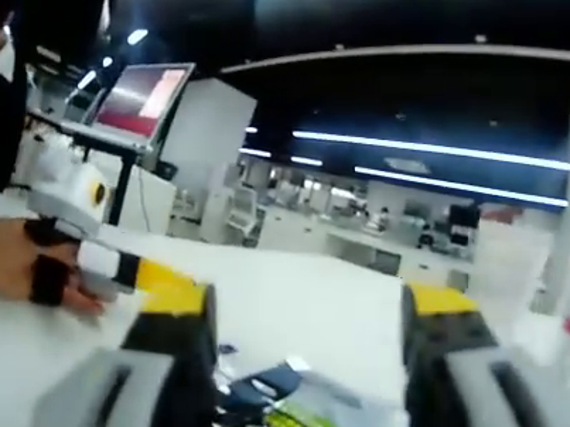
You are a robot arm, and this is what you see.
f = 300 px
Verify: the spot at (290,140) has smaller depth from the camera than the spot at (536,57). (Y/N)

N

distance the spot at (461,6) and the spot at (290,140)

approx. 4.37 metres

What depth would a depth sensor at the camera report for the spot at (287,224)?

approx. 3.05 metres

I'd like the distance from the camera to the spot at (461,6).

approx. 1.64 metres

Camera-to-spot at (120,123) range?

approx. 0.72 metres

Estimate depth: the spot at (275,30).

approx. 3.01 metres

